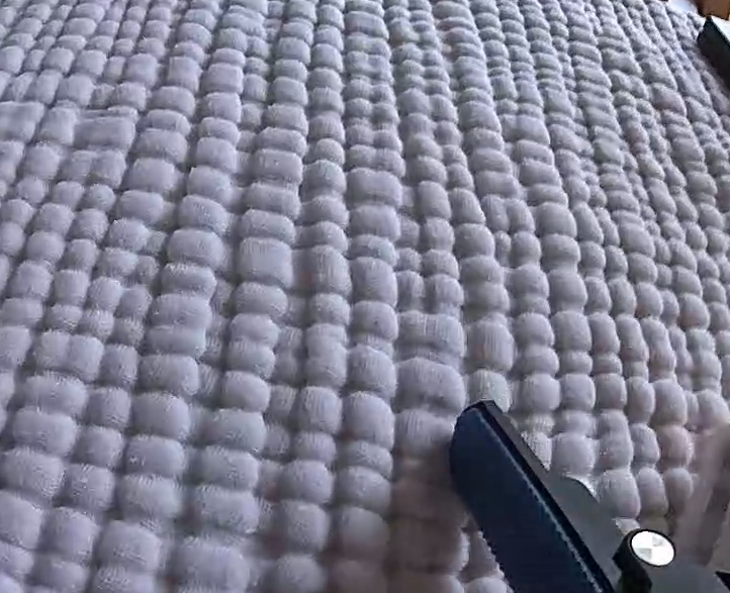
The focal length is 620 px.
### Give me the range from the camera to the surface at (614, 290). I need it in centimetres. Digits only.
13.3

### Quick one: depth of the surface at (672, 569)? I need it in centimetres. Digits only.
6.7

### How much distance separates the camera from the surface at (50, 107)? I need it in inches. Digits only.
5.0

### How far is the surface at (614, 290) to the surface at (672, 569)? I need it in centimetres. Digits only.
7.7

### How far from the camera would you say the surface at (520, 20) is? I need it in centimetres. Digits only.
18.7

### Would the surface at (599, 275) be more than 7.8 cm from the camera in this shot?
yes

